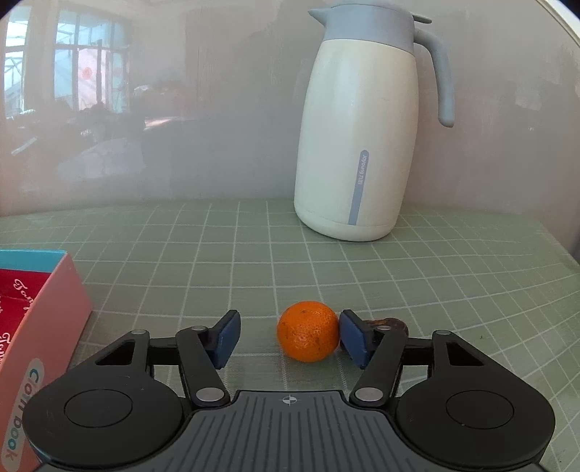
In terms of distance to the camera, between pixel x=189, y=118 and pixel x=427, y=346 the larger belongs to pixel x=189, y=118.
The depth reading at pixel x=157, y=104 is 30.1 cm.
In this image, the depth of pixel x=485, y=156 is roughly 37.1 cm.
